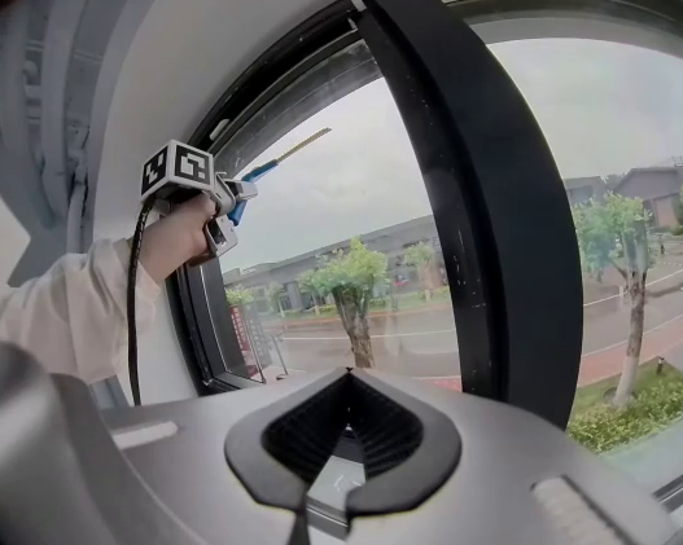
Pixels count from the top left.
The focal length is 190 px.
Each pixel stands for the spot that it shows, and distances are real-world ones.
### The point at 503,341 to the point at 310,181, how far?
408 mm

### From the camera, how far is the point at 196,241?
228 mm

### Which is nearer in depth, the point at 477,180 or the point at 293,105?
The point at 477,180

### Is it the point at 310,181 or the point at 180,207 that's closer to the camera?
The point at 180,207

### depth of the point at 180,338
574 mm

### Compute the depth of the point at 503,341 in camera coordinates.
147 mm

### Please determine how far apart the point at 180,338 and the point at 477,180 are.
878 mm

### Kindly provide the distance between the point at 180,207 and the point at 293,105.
363 mm

